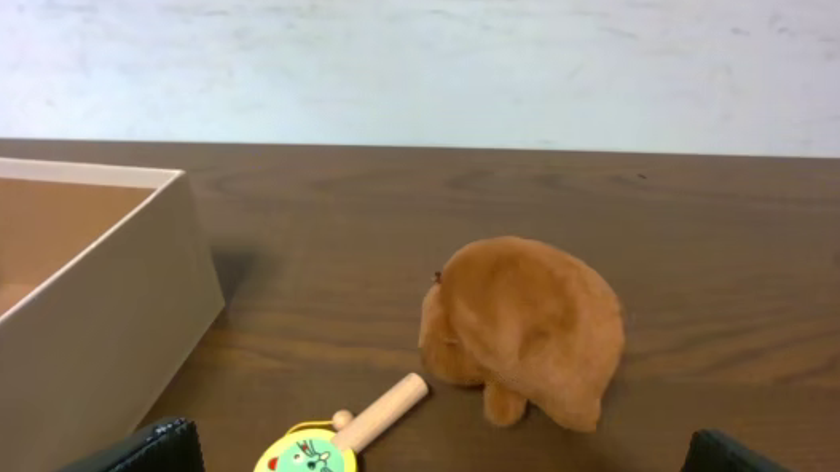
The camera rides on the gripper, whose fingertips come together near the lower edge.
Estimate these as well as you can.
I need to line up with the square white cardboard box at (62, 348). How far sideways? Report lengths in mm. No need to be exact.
169 to the left
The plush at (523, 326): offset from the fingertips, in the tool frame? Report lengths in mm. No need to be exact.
39 to the right; 53 down; 142 forward
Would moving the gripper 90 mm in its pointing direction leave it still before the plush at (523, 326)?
yes
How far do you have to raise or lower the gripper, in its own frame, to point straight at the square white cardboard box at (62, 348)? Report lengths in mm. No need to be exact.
54 down
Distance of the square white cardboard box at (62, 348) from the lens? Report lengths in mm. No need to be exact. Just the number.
230
